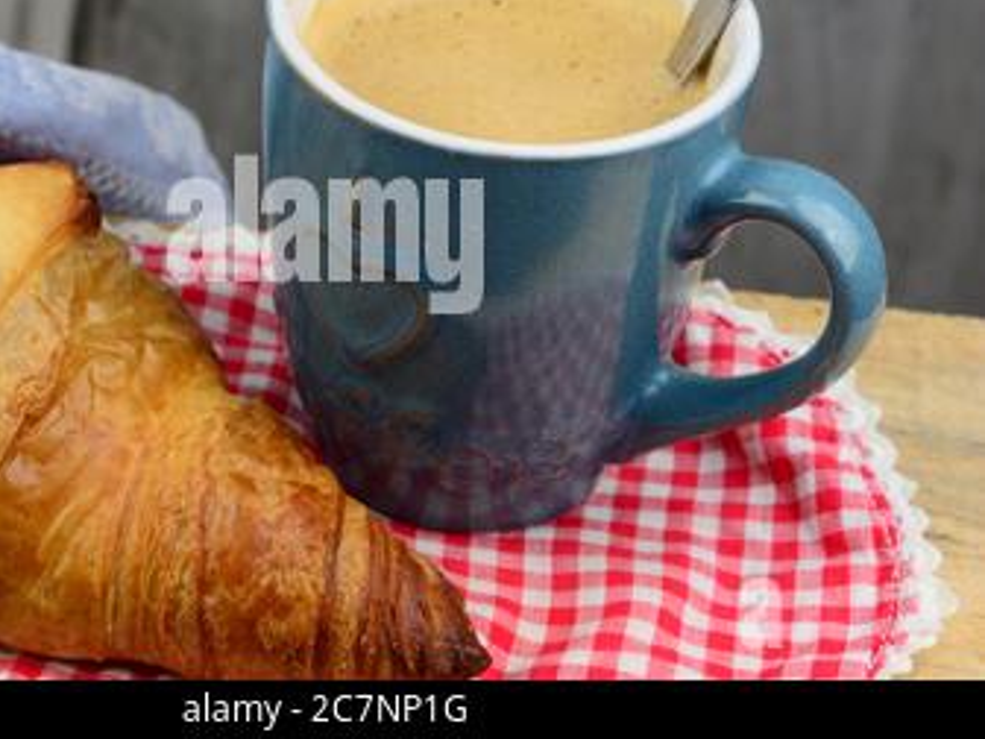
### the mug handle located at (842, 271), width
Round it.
Approx. 4 cm

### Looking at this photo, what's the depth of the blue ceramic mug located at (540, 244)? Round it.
Approx. 60 cm

